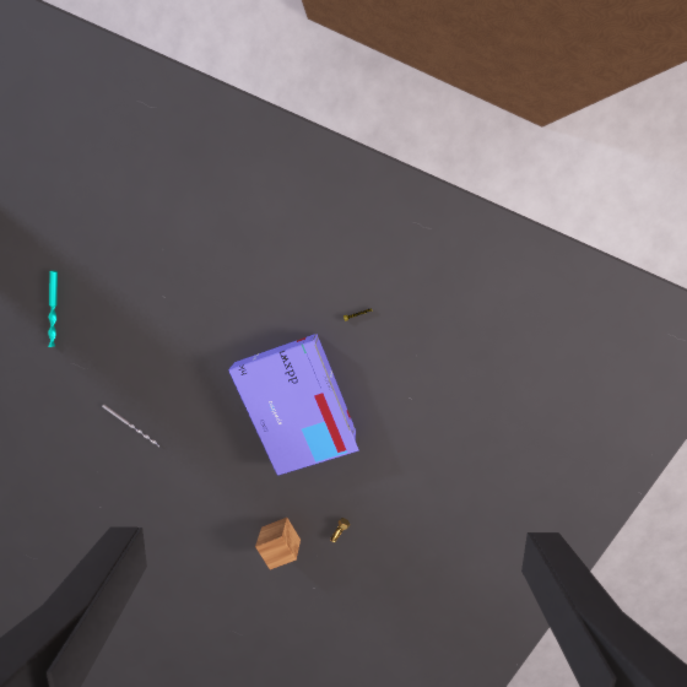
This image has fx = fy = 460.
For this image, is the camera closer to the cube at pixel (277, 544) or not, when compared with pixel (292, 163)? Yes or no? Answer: No
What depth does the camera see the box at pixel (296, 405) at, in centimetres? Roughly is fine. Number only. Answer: 37
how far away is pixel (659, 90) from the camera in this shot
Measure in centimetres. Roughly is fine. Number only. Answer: 113
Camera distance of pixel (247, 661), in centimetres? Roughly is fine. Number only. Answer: 47
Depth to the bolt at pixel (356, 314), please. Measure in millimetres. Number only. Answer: 360
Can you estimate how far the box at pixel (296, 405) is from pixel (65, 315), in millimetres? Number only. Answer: 203
